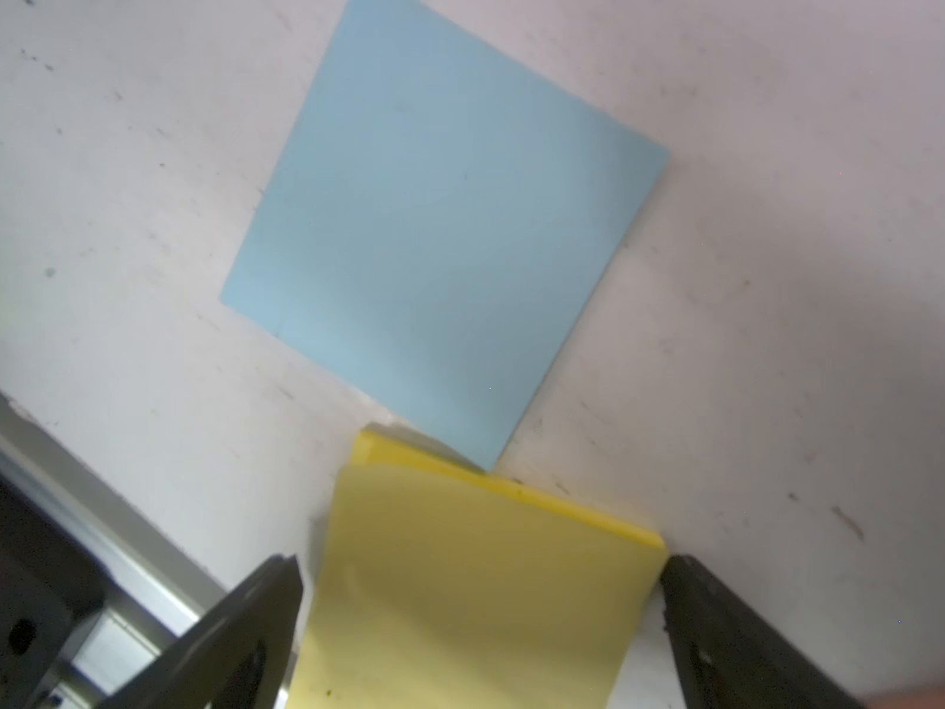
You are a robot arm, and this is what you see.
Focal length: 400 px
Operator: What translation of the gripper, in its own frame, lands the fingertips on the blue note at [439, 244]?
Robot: Left 0.007 metres, then up 0.069 metres, then forward 0.024 metres
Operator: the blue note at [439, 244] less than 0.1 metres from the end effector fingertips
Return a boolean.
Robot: True
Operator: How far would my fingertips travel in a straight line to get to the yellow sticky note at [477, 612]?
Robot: roughly 0.007 metres
